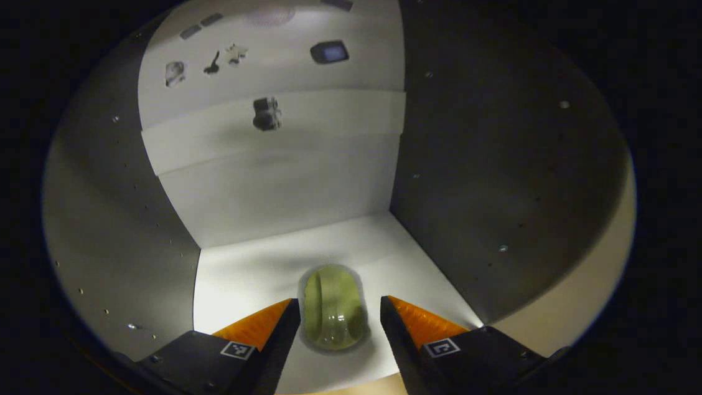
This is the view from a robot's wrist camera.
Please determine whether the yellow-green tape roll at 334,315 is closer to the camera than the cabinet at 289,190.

yes

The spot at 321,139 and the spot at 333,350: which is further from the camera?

the spot at 321,139

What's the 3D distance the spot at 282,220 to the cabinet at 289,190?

6.0 cm

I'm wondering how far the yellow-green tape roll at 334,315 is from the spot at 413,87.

31.3 cm

